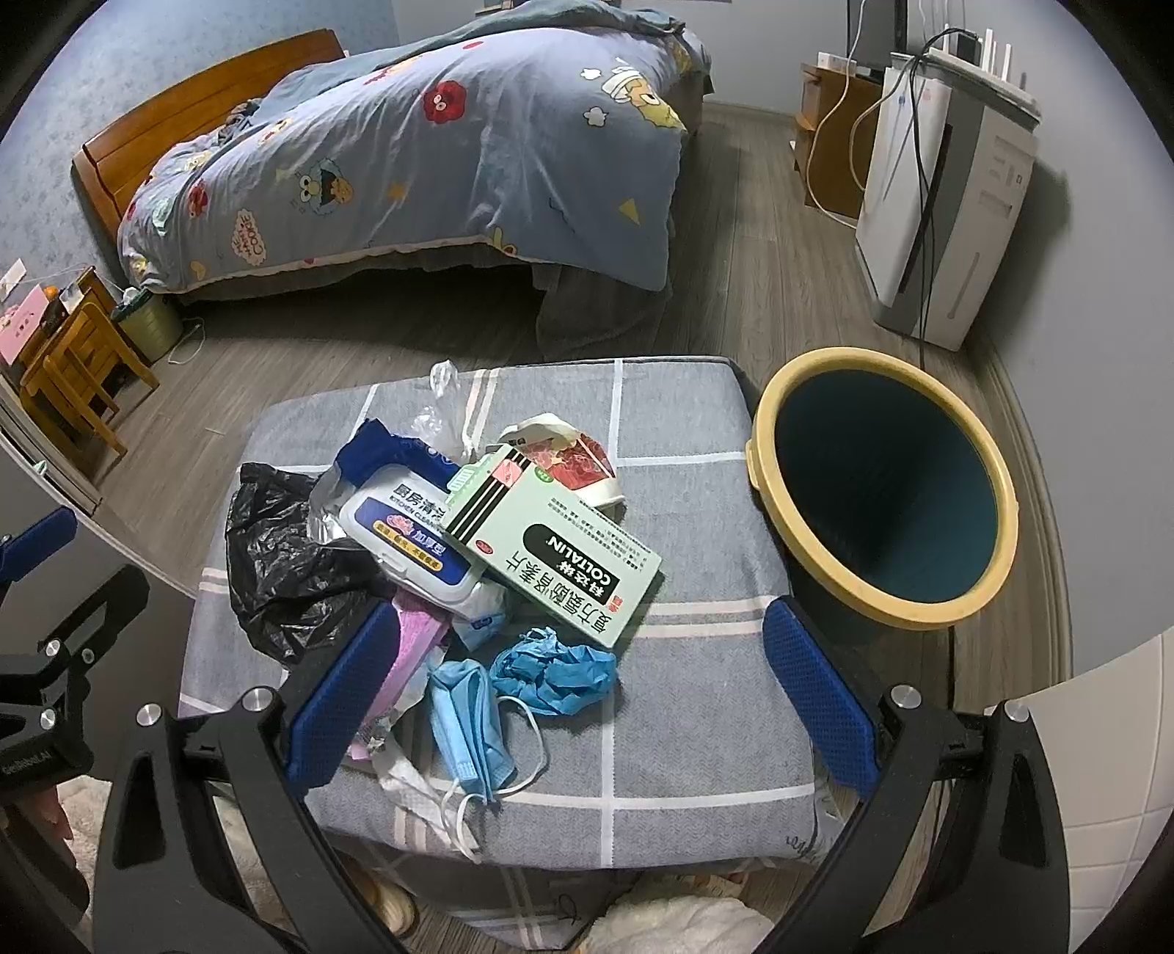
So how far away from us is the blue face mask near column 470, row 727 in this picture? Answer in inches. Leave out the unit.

8.8

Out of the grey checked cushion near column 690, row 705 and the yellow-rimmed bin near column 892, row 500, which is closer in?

grey checked cushion

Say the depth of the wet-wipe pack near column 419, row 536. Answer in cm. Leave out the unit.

24.9

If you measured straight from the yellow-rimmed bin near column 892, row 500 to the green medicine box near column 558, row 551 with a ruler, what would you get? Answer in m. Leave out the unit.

0.408

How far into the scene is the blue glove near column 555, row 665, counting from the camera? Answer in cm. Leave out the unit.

23.5

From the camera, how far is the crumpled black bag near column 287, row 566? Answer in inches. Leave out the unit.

8.7

